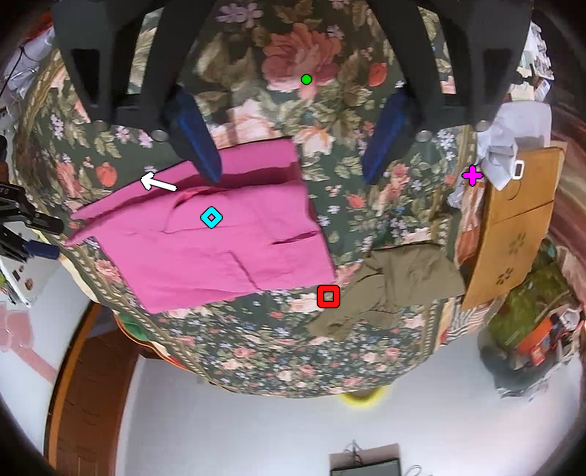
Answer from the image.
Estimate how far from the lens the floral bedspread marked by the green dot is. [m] ~0.130 m
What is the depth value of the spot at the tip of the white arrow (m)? ~0.156 m
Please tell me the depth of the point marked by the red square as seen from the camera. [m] ~0.341 m
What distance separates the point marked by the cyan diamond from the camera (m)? ~0.175 m
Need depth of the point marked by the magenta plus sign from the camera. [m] ~0.339 m
